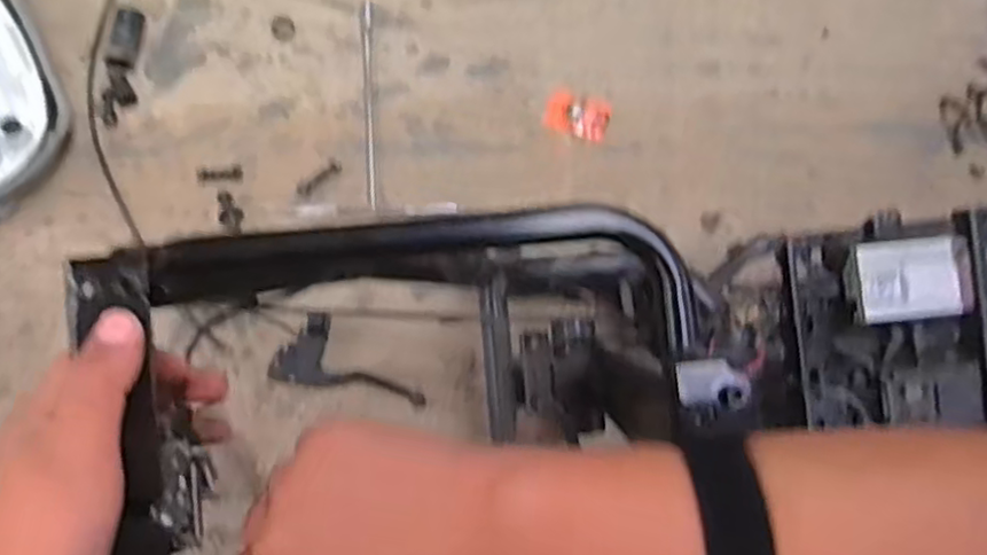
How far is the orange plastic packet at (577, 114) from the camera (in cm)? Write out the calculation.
Edges: (544, 107), (610, 123)
Actual size ~ 8.0 cm
Apparent size = sqrt((610 - 544)**2 + (123 - 107)**2) = 68 px
Focal length ~ 750 px
Depth = focal length * actual size / apparent size = 750 * 8.0 / 68 = 88.2 cm
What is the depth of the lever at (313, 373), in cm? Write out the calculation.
Edges: (267, 370), (425, 396)
Actual size ~ 16.2 cm
Apparent size = sqrt((425 - 267)**2 + (396 - 370)**2) = 160 px
Depth = focal length * actual size / apparent size = 750 * 16.2 / 160 = 75.9 cm
